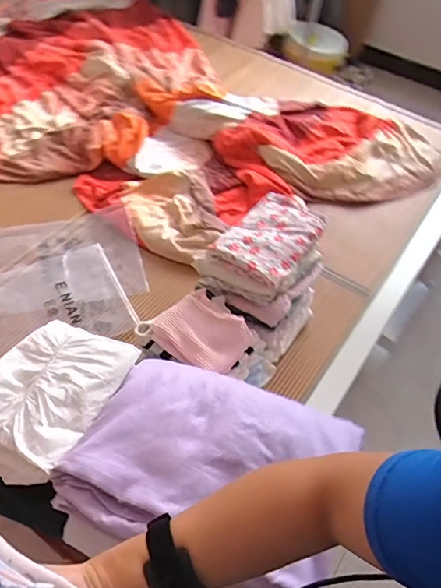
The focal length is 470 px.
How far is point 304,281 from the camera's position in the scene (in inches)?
42.51

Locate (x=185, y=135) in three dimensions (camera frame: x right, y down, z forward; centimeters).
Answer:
(-11.4, -51.0, 156.7)

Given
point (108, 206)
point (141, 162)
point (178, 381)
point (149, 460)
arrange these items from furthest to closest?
1. point (141, 162)
2. point (108, 206)
3. point (178, 381)
4. point (149, 460)

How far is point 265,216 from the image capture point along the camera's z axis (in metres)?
1.064

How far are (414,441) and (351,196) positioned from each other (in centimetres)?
79.4

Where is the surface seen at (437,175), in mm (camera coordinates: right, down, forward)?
(710, -384, 1614)

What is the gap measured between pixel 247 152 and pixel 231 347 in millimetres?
816

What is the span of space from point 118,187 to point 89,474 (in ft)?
3.095

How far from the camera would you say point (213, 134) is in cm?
158.1

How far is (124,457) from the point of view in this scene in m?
0.672

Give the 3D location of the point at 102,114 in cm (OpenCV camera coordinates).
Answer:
(-38.2, -57.4, 155.8)

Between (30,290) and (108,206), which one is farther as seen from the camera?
(108,206)

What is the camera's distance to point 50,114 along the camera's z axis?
5.368 ft

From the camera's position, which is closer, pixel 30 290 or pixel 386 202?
pixel 30 290

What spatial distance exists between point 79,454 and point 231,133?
3.872 feet

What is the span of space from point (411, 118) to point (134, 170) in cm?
101.5

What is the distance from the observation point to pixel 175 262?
4.029 feet

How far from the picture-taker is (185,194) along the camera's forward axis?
1410mm

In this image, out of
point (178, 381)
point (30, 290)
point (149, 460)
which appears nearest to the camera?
point (149, 460)

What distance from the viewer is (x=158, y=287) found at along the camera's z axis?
1.189m

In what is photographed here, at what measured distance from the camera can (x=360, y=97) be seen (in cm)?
182.7

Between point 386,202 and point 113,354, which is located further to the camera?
point 386,202

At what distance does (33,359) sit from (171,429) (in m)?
0.292
